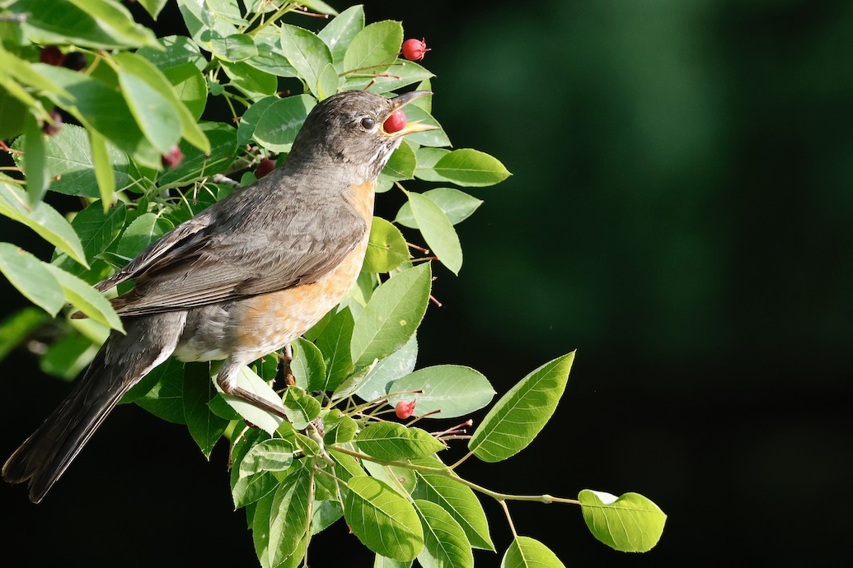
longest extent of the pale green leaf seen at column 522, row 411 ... 5.7cm
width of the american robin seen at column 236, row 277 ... 7.4cm
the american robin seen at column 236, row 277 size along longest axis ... 26.7cm
